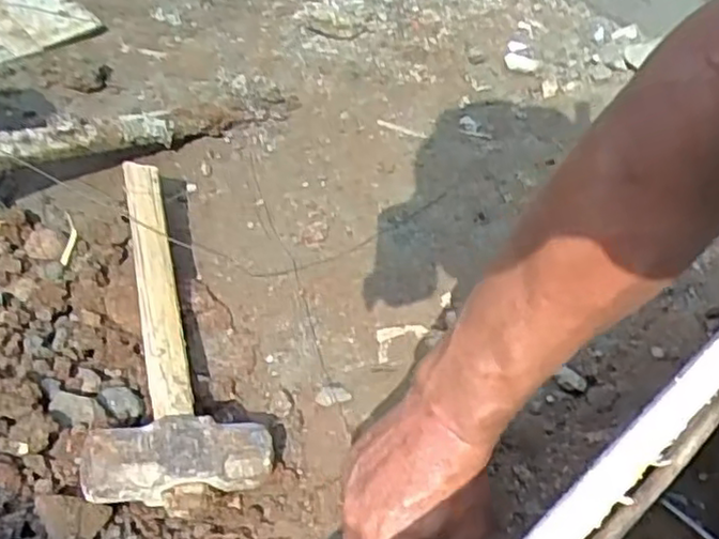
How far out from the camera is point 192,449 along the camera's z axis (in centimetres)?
43.8

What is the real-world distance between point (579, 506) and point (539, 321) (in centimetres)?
9.5

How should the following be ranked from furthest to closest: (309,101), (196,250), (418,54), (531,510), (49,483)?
(418,54) > (309,101) > (196,250) > (531,510) > (49,483)

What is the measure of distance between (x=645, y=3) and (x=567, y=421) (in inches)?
26.40

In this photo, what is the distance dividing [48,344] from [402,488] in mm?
286

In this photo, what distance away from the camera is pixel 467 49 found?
0.853m

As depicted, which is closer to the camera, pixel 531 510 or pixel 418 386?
pixel 418 386

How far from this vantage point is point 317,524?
1.561 feet

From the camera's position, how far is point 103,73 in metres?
0.768

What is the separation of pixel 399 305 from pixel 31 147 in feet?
1.017

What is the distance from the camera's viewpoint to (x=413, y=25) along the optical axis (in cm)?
88.1

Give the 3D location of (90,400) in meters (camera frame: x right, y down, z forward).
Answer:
(-0.170, 0.083, 0.465)

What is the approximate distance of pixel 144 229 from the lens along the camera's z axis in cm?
54.6

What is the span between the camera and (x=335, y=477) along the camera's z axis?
0.489 meters

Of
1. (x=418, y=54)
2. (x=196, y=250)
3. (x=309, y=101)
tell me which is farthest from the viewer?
(x=418, y=54)

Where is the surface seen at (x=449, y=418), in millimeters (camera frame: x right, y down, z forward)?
(46, 77, 377)

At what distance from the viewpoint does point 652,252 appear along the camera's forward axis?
31.3 centimetres

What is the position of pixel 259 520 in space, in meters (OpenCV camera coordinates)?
(-0.065, 0.162, 0.475)

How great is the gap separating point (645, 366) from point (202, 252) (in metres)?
0.359

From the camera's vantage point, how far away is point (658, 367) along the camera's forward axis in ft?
1.815

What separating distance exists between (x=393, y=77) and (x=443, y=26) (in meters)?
0.139

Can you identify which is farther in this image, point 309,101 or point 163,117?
point 309,101

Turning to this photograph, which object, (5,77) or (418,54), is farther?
(418,54)
